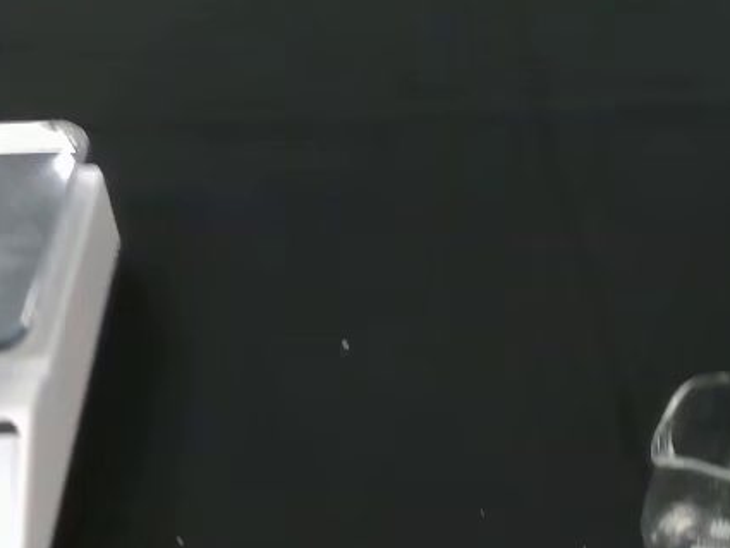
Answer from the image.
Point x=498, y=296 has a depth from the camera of 54 cm.
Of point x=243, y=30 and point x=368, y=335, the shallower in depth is point x=368, y=335.
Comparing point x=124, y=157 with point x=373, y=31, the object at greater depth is point x=373, y=31.
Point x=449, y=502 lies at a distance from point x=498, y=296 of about 13 cm.
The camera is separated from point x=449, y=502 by 45 cm.
